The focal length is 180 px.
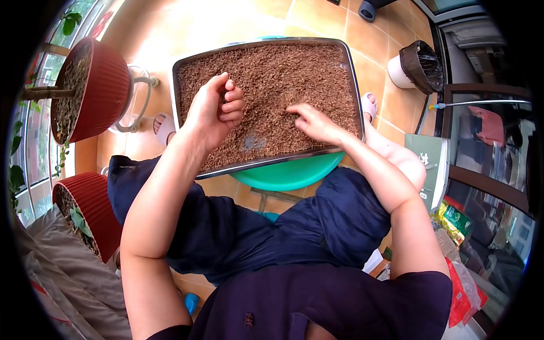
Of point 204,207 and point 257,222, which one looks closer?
point 204,207

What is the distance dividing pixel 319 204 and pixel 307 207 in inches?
2.17

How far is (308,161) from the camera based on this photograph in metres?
0.568

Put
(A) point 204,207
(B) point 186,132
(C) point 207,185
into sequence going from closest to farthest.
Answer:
(B) point 186,132 → (A) point 204,207 → (C) point 207,185

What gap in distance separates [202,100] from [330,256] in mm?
412

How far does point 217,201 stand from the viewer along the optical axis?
17.55 inches

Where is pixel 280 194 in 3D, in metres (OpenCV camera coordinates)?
(0.027, 0.086, 0.730)

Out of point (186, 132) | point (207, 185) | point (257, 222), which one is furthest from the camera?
point (207, 185)

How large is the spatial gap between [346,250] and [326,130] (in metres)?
0.300

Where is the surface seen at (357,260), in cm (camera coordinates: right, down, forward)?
(22.8, 23.4, 39.4)

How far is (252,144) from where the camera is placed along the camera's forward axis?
518mm

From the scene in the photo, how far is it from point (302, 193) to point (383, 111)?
0.614m

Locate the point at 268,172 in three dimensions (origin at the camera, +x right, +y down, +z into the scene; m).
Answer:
(-0.019, -0.006, 0.557)

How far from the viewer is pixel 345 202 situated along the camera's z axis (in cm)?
42.2

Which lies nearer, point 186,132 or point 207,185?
point 186,132

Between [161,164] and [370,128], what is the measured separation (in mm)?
677

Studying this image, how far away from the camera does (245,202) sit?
0.733 m

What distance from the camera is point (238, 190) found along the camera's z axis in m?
0.733

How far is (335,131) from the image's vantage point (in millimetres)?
366

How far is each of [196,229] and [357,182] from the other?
409 mm

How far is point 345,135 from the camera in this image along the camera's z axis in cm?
35.7

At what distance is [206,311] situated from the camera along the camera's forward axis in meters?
0.187
